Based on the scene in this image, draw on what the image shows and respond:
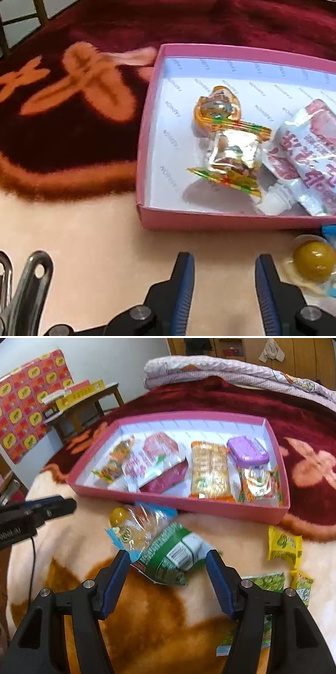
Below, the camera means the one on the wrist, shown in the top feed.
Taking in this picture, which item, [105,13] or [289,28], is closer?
[289,28]

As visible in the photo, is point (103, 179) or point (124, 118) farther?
point (124, 118)

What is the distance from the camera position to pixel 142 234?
0.554 feet

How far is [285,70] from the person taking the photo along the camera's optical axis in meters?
0.244

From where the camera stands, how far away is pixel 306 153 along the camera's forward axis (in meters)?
0.162

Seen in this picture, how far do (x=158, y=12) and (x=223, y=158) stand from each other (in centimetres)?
37.7

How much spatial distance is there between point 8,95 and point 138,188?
0.241m

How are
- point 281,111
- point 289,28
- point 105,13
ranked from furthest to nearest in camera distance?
point 105,13 > point 289,28 > point 281,111

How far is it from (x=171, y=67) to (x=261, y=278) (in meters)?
0.212

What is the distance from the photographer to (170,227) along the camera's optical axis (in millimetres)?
159

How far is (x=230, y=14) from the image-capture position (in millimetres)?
398

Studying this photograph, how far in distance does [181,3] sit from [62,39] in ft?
0.770

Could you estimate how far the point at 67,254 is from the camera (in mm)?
164

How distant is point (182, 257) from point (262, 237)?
0.247 feet

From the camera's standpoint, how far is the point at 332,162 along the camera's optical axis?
0.506 feet

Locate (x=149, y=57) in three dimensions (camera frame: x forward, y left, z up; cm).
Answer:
(28.9, 2.5, 12.4)

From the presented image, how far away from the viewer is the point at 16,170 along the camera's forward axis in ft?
0.679

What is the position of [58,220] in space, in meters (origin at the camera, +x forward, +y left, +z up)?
(0.178, 0.078, -0.035)

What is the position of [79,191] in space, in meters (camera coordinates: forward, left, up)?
(0.190, 0.065, -0.016)

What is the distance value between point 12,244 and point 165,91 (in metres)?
0.181

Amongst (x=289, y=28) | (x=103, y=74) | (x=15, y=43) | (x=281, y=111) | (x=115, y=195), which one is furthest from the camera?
(x=15, y=43)

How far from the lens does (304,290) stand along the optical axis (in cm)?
13.9

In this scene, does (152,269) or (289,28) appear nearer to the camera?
(152,269)
